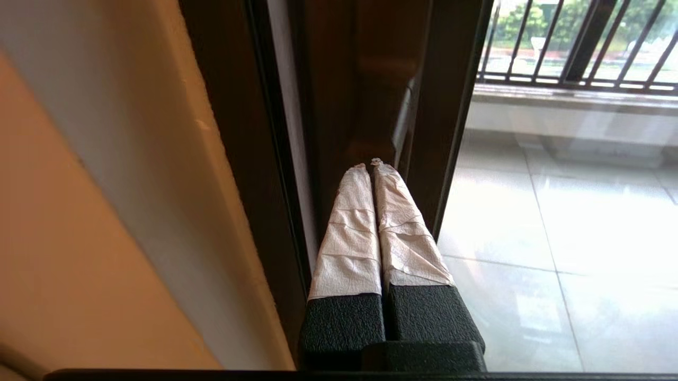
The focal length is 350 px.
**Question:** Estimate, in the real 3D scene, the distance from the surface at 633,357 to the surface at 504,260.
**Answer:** about 0.49 meters

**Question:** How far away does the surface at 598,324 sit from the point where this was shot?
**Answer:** about 1.20 meters

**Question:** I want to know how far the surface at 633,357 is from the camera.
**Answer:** about 1.11 meters

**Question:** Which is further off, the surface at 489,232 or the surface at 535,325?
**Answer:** the surface at 489,232

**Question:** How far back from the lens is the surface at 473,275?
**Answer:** about 1.37 meters

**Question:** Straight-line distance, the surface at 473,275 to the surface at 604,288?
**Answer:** about 0.48 meters

